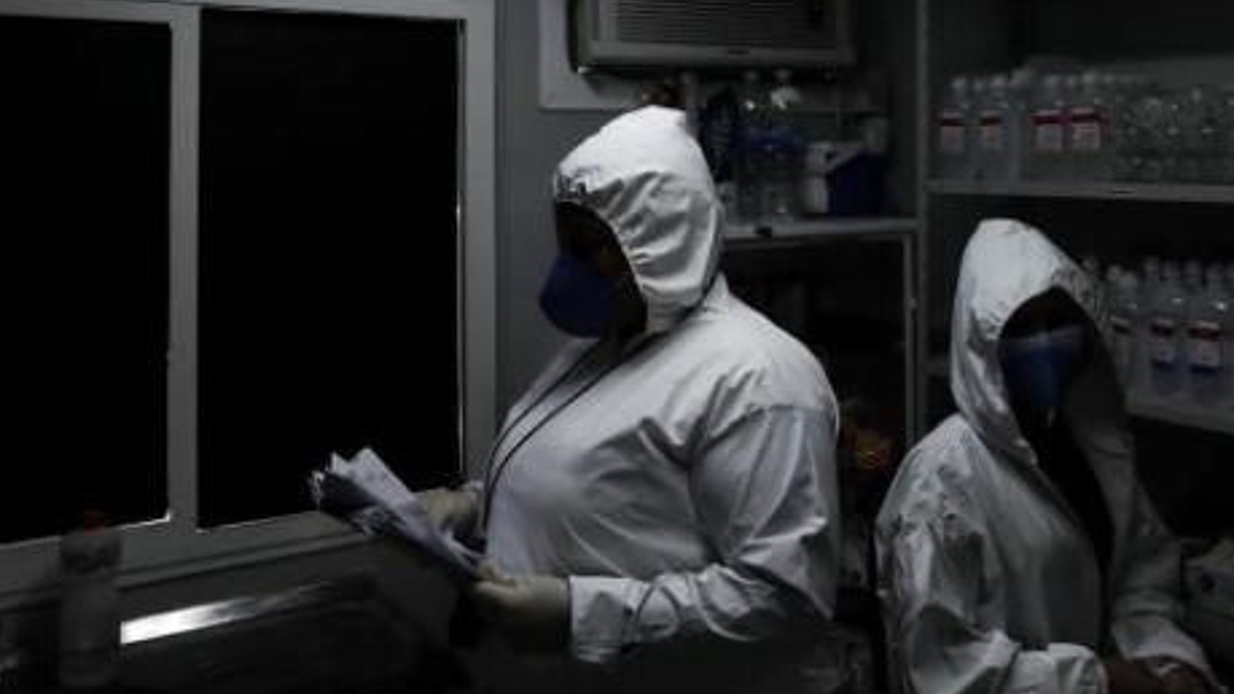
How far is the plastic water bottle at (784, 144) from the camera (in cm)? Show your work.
Edge pixels: (787, 71), (786, 218)
True size ≈ 34.6 cm
Size in the image = √((787 - 786)² + (218 - 71)²) = 147 px
Focal length ≈ 1200 px
Distance from the camera = focal length × true size / size in the image = 1200 × 34.6 / 147 = 282.4 cm
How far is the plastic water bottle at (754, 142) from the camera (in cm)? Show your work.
Edge pixels: (756, 76), (753, 225)
True size ≈ 34.7 cm
Size in the image = √((756 - 753)² + (225 - 76)²) = 149 px
Distance from the camera = focal length × true size / size in the image = 1200 × 34.7 / 149 = 279.5 cm
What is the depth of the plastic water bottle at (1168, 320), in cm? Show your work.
Edge pixels: (1167, 262), (1165, 393)
True size ≈ 23.8 cm
Size in the image = √((1167 - 1165)² + (393 - 262)²) = 131 px
Distance from the camera = focal length × true size / size in the image = 1200 × 23.8 / 131 = 218.0 cm
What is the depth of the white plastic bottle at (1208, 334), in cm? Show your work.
Edge pixels: (1203, 266), (1207, 404)
True size ≈ 24.2 cm
Size in the image = √((1207 - 1203)² + (404 - 266)²) = 138 px
Distance from the camera = focal length × true size / size in the image = 1200 × 24.2 / 138 = 210.4 cm
